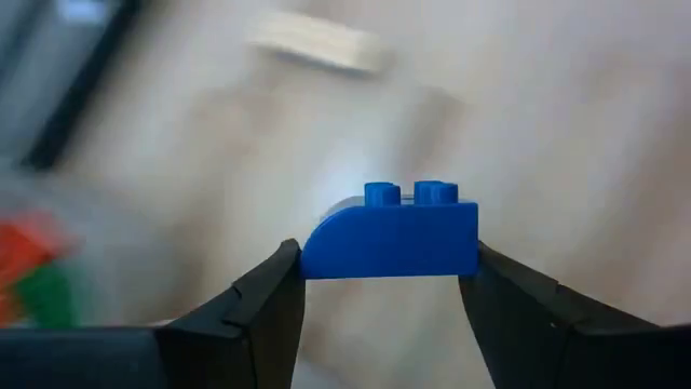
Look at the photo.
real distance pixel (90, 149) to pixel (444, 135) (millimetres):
243
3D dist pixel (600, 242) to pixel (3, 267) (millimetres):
359
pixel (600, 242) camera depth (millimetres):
193
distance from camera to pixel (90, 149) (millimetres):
245
